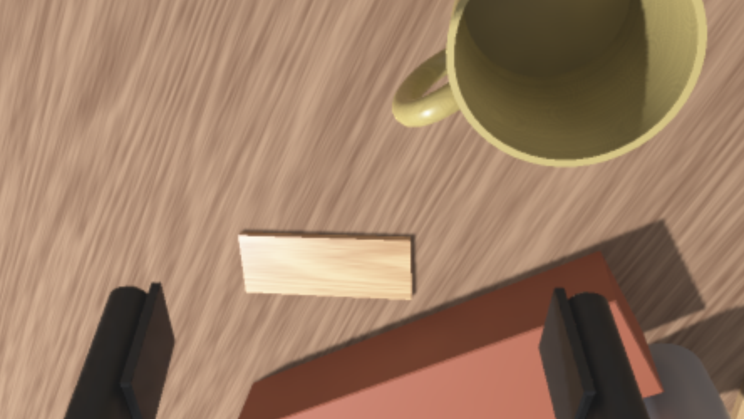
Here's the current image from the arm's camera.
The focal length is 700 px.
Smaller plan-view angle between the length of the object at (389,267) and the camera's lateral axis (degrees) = 3
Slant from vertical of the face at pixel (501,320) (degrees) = 0
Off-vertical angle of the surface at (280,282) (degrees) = 90
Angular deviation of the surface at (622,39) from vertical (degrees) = 3
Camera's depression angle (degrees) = 62
